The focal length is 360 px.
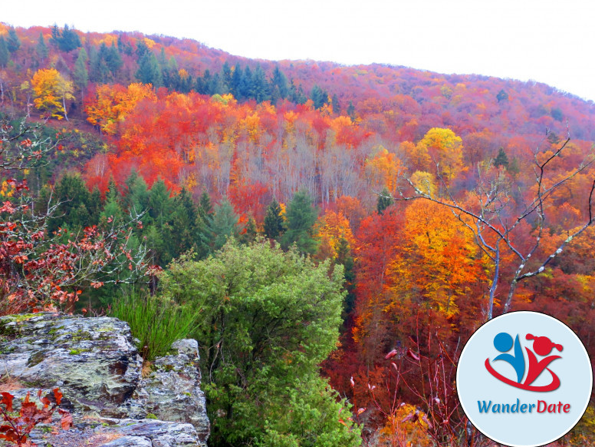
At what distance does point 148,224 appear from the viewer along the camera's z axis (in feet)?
88.1

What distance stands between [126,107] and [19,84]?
52.0 ft

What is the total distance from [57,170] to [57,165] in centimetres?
222

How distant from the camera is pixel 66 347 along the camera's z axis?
3.49 meters

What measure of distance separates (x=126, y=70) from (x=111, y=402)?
77257 millimetres

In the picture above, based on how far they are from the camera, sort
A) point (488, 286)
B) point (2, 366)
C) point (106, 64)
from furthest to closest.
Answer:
point (106, 64) > point (488, 286) > point (2, 366)

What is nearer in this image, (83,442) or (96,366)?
(83,442)

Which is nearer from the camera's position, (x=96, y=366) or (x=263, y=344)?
(x=96, y=366)

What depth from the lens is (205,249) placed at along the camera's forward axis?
24.8 m

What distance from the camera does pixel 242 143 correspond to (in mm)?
50071

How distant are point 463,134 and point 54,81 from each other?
65626 mm

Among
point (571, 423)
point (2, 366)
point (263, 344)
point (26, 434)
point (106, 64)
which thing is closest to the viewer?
point (571, 423)

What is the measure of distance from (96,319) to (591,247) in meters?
27.2

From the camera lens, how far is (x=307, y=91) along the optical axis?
79085 millimetres

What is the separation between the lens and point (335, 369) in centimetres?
1956

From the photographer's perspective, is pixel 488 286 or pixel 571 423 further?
pixel 488 286

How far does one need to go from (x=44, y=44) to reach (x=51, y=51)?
3.00 m

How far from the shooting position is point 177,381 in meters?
4.75

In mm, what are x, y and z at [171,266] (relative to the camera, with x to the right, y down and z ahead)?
(-4149, 1424, 11706)

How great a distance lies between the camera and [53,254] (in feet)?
18.6

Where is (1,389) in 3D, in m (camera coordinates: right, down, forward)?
(-2.27, 1.27, 2.71)

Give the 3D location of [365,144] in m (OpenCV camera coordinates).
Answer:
(9.80, -11.47, 51.79)

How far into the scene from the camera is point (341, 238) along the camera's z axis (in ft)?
95.4
